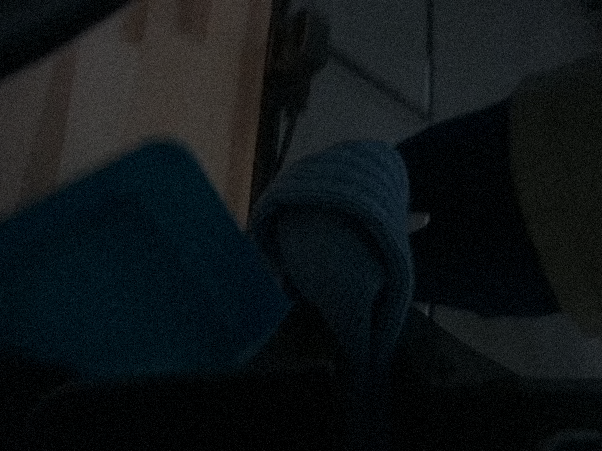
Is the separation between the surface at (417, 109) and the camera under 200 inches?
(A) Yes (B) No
A
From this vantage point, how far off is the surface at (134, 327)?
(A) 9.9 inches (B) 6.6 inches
A
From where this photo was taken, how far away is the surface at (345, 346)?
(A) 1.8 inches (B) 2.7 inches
B
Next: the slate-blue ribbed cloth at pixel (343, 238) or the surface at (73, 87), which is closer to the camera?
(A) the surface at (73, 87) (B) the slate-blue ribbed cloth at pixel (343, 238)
B
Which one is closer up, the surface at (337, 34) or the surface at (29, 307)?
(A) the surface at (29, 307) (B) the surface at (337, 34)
A
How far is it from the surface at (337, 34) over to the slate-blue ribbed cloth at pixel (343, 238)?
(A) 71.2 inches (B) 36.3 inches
A
